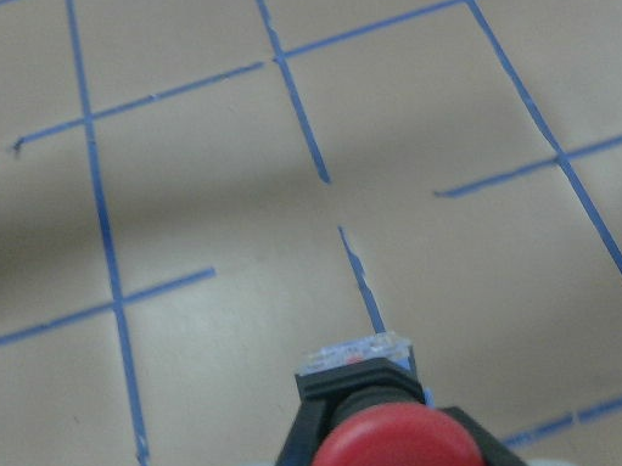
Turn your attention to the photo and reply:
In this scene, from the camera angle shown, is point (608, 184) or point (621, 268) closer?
point (621, 268)

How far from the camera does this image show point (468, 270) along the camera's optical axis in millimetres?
541

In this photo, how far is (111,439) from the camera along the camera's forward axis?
1.730 feet

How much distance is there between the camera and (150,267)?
590mm

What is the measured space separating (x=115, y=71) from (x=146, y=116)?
8.5 cm

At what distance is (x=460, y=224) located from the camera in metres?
0.560

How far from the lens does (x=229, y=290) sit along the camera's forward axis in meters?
0.568

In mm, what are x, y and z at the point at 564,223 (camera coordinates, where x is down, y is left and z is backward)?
(-10, -249, -546)

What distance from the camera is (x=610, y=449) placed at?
0.464 m

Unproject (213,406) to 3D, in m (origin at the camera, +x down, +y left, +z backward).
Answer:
(0.160, 0.089, -0.525)

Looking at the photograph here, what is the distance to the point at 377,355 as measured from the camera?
173 millimetres

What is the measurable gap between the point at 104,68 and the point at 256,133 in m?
0.222

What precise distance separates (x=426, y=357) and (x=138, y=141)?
1.303ft

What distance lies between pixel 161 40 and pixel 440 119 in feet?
1.177

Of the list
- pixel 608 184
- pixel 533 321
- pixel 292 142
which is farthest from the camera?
pixel 292 142

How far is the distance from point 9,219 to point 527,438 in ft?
1.879

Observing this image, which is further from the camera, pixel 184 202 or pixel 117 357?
pixel 184 202

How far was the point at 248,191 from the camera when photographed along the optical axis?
609 mm

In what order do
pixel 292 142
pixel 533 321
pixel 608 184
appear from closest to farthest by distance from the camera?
pixel 533 321
pixel 608 184
pixel 292 142

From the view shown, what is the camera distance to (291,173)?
2.003 feet

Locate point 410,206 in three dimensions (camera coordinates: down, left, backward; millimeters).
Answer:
(-27, -102, -576)

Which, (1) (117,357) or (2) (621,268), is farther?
(1) (117,357)

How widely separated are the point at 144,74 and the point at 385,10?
0.989ft
